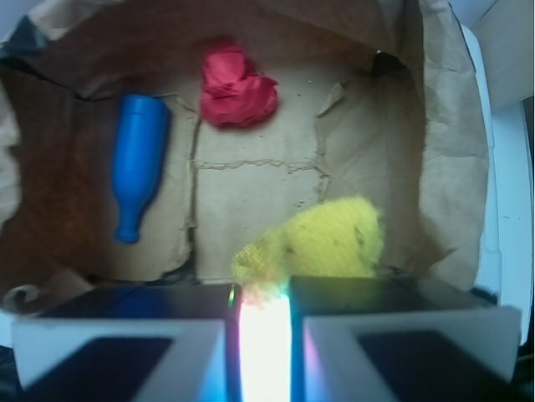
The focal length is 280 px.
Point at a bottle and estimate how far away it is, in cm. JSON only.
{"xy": [138, 162], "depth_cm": 20.8}
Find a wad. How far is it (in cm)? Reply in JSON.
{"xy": [234, 83], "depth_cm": 17.5}
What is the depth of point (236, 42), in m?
0.20
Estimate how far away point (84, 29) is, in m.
0.17
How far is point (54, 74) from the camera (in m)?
0.19
